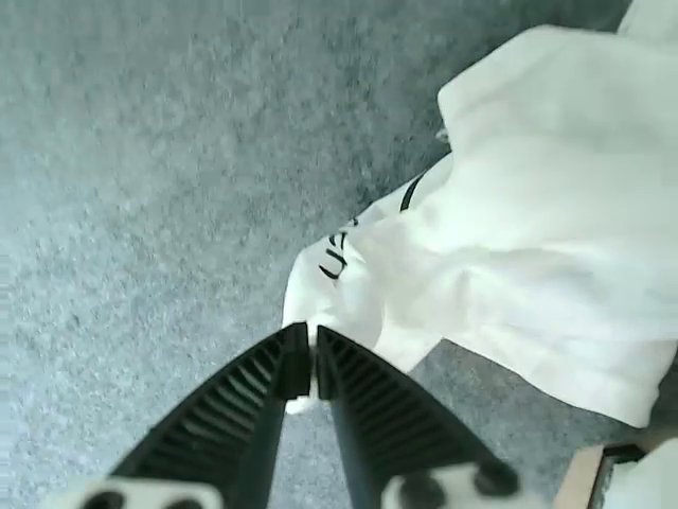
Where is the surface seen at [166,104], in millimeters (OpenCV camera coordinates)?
(-100, -89, 282)

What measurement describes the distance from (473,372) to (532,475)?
56mm

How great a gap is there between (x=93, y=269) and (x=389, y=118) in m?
0.216

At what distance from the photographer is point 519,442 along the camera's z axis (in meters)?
0.236

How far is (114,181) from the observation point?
302 millimetres

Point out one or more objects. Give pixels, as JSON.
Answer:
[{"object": "white shirt", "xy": [530, 244]}]

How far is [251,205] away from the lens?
0.271 meters

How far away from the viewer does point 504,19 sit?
0.217 m

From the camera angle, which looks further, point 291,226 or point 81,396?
point 81,396

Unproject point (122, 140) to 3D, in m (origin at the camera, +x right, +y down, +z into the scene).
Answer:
(-0.133, -0.071, 0.296)

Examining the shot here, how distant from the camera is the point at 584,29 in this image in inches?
8.16

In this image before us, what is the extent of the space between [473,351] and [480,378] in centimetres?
1.5

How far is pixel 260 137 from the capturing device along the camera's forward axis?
0.264 metres

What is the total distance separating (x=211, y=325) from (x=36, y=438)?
186mm

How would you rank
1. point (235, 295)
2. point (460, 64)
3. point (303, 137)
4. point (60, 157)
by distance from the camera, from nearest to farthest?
1. point (460, 64)
2. point (303, 137)
3. point (235, 295)
4. point (60, 157)

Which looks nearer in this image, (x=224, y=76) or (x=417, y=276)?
(x=417, y=276)

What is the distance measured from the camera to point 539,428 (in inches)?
9.11

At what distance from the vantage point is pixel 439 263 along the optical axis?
0.193m
